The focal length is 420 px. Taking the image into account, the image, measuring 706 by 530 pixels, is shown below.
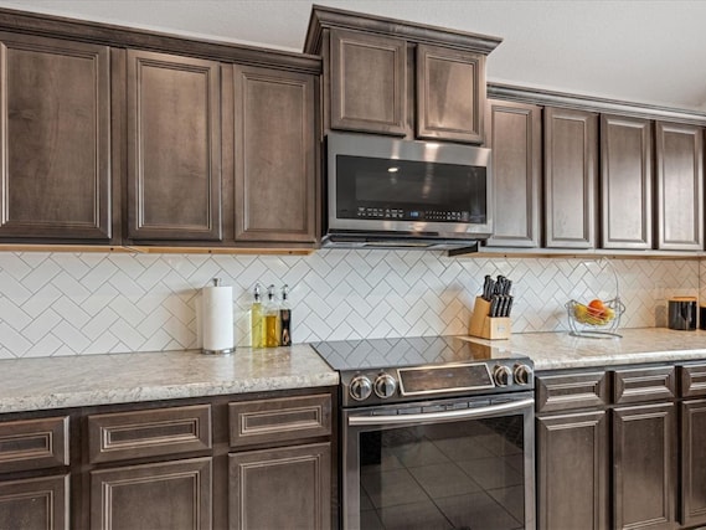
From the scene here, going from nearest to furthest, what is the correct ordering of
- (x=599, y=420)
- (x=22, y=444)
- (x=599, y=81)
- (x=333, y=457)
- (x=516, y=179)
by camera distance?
(x=22, y=444) < (x=333, y=457) < (x=599, y=420) < (x=516, y=179) < (x=599, y=81)

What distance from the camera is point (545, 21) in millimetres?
2435

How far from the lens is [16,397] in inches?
50.6

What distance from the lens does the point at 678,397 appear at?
6.75 ft

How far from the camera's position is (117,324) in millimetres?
1982

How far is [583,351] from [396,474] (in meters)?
1.10

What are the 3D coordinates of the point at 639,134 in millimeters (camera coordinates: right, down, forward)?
(1679, -763, 2501)

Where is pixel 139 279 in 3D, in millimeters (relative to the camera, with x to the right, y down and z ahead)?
(-1028, 72, 2023)

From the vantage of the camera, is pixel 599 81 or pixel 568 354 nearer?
pixel 568 354

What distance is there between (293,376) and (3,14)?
5.68ft

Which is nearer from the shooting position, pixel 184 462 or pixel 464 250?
pixel 184 462

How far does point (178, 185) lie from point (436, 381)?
1.33 m

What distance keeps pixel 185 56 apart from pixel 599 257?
8.70 ft

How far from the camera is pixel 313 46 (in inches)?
78.6

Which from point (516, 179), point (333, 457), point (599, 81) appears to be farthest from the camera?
point (599, 81)

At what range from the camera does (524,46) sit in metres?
2.56

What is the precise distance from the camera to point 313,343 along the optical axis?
2.24 metres

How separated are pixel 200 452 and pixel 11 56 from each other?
5.38 feet

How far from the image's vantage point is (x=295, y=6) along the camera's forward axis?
2.19 metres

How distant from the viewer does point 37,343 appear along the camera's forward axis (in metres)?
1.88

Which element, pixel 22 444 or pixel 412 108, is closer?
pixel 22 444

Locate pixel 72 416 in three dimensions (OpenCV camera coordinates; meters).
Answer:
(-0.90, 0.48, 1.34)

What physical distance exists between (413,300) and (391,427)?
0.95 m
